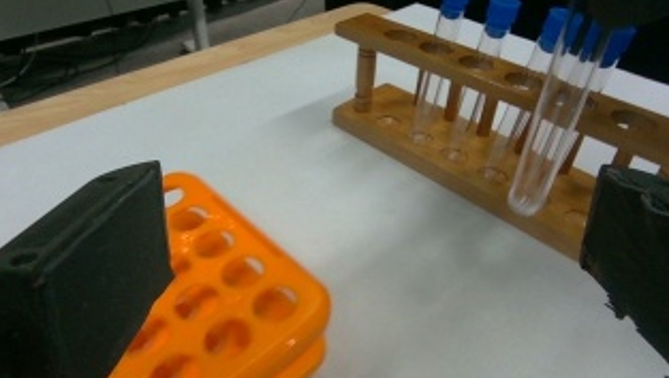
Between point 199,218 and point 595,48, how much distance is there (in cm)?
18.2

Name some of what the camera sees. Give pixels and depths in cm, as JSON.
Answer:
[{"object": "wooden rack", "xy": [667, 139], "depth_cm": 22.2}]

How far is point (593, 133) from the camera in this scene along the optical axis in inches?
9.17

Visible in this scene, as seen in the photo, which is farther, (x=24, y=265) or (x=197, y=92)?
(x=197, y=92)

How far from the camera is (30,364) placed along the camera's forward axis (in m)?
0.06

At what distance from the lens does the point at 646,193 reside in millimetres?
76

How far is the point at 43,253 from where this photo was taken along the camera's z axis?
0.06 m

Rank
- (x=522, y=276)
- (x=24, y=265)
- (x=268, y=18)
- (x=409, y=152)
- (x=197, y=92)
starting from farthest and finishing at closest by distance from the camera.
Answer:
(x=268, y=18), (x=197, y=92), (x=409, y=152), (x=522, y=276), (x=24, y=265)

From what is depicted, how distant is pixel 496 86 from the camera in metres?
0.26

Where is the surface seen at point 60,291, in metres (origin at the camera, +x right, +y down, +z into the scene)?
(-0.037, 0.014, 0.063)

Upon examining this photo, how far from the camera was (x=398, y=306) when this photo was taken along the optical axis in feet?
0.81

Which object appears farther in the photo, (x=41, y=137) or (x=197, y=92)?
(x=197, y=92)

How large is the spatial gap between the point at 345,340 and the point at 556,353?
10.3 cm

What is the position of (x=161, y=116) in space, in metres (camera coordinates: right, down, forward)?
(-0.145, -0.061, 0.384)

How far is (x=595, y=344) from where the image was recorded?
0.23m

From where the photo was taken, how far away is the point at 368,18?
335 millimetres

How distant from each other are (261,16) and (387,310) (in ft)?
7.50

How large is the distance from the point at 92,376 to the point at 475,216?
0.861 ft
